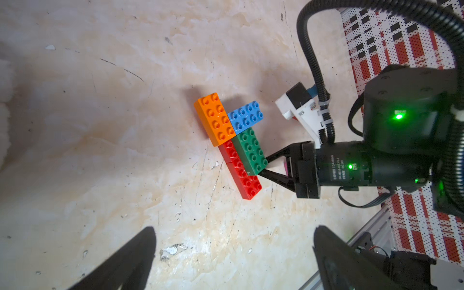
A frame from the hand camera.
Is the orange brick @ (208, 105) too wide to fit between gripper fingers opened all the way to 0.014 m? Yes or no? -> Yes.
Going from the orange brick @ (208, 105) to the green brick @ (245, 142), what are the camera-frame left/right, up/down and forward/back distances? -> 0.051 m to the right, 0.046 m down and 0.025 m forward.
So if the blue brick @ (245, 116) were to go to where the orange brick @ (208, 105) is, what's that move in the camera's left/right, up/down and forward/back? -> 0.051 m to the left, 0.009 m up and 0.032 m back.
